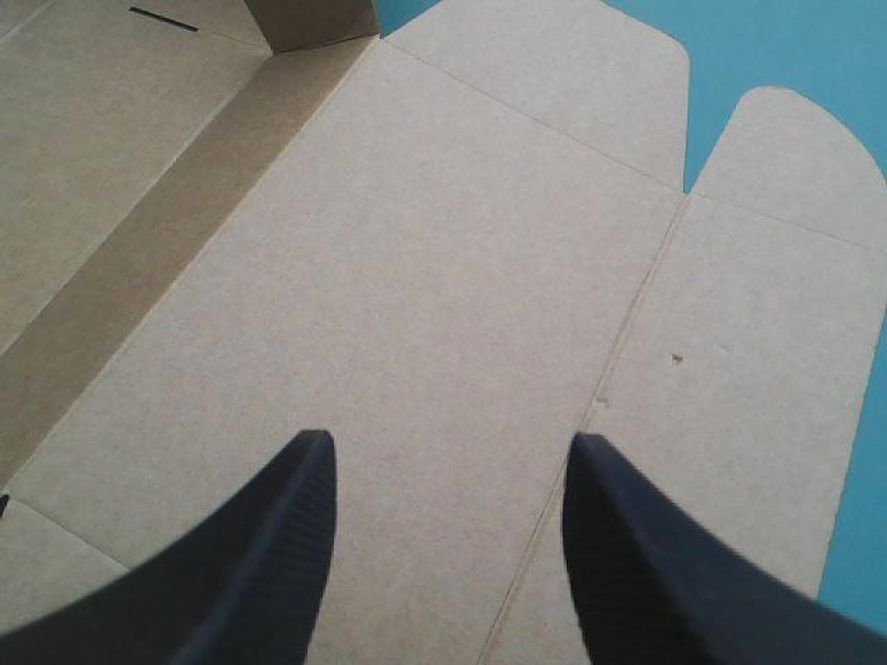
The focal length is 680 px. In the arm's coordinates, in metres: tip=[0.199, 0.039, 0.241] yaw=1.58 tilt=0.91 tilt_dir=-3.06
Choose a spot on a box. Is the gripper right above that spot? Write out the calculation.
Box: pixel (416, 277)
Where the gripper would land: (478, 607)
Offset right in the picture ≈ -0.029 m
Offset up in the picture ≈ 0.146 m
Picture right, in the arm's axes = (cos(yaw), sin(yaw)) = (cos(1.58), sin(1.58)) = (-0.009, 1.000)
Picture up, in the arm's axes = (-sin(yaw), cos(yaw)) = (-1.000, -0.009)
Move = offset right × picture right + offset up × picture up = -0.029 × (-0.009, 1.000) + 0.146 × (-1.000, -0.009) = (-0.146, -0.030) m
Target = tip + move = (0.199, 0.039) + (-0.146, -0.030) = (0.053, 0.009) m
Length of the move = √((-0.146)² + (-0.030)²) = 0.149 m
Lined up (within 0.02 m)? 0.149 ≥ 0.02, so no
